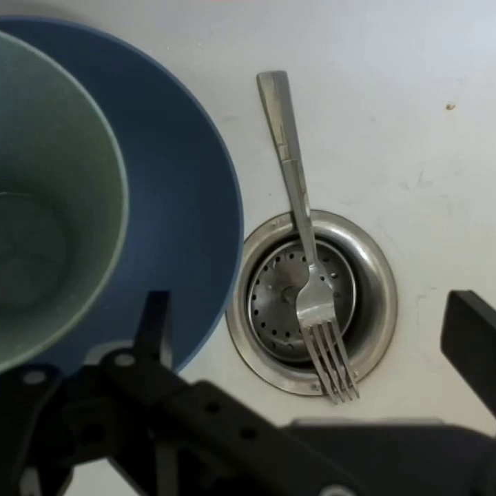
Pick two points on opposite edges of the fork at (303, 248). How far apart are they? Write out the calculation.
Real size ~ 20.7 cm
Edges: (263, 72), (339, 399)
Apparent size = sqrt((339 - 263)**2 + (399 - 72)**2) = 336 px
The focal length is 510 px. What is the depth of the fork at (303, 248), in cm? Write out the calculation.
Depth = focal length * real size / apparent size = 510 * 20.7 / 336 = 31.4 cm
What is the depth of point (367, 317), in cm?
32.3
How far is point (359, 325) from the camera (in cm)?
32.2
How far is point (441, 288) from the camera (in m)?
0.329
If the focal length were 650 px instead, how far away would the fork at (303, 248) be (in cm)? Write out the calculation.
Depth = focal length * real size / apparent size = 650 * 20.7 / 336 = 40.0 cm
